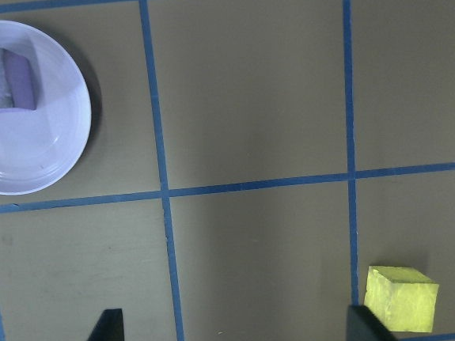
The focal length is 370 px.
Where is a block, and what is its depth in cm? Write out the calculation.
Pixel: (401, 294)
Edges: (396, 331), (404, 267)
Size in pixels = sqrt((404 - 396)^2 + (331 - 267)^2) = 64 px
Physical size ≈ 8.2 cm
Distance from the camera = focal length * physical size / size in pixels = 370 * 8.2 / 64 = 47.4 cm
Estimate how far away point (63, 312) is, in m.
0.489
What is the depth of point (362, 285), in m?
0.492
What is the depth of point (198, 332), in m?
0.497
